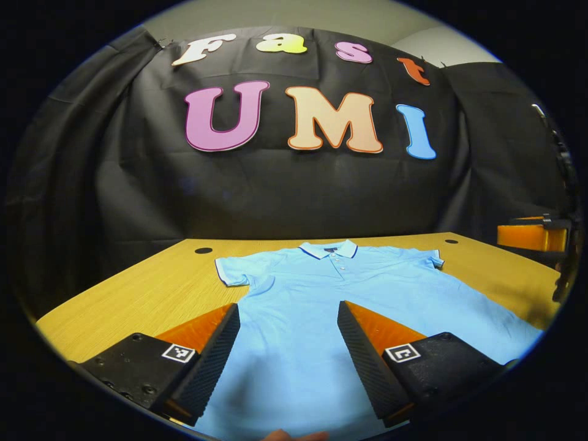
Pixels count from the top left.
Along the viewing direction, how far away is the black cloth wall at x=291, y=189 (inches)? around 24.1 inches
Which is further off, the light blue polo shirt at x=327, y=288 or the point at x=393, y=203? the point at x=393, y=203
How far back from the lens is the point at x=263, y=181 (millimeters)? around 602 millimeters
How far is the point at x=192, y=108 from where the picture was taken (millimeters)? around 524 millimeters
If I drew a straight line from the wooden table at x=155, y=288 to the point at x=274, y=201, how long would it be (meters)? around 0.448 meters
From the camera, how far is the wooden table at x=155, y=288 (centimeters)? around 27.1 centimeters
